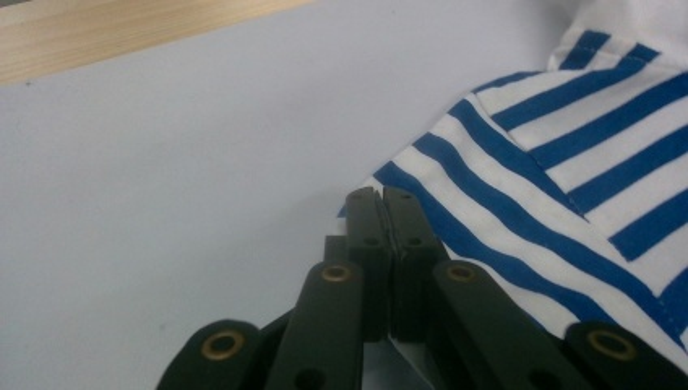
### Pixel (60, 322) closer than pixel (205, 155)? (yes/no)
Yes

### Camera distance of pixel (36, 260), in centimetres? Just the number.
10.8

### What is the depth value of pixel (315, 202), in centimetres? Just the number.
11.9

